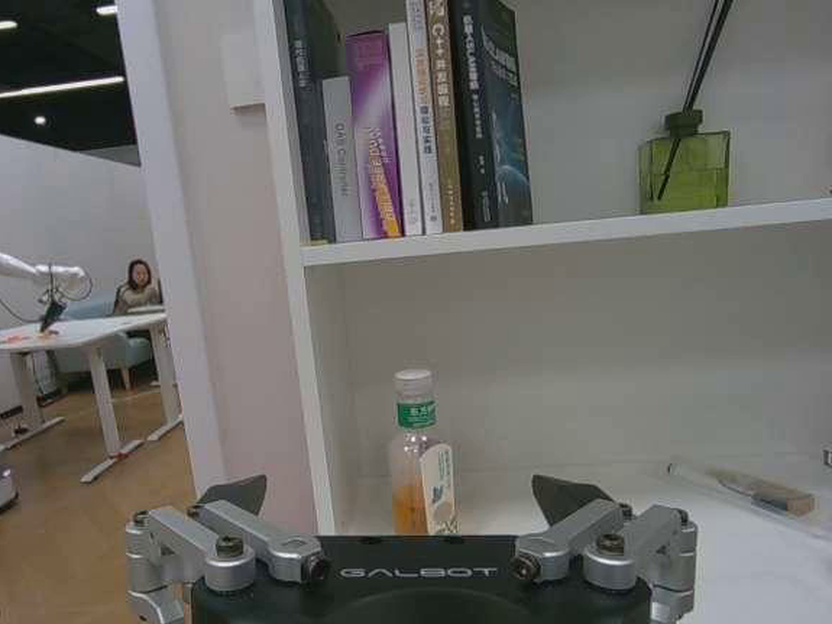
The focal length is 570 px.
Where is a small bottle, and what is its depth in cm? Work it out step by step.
Location: (418, 455)
Edges: (390, 454), (450, 450)
Span in the image = √((450 − 390)² + (454 − 450)²) = 60 px
Real span ≈ 6.6 cm
Depth = focal length × real span / span in the image = 570 × 6.6 / 60 = 62.7 cm
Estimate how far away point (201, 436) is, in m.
0.860
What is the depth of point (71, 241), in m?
5.145
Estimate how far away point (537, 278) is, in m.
0.770
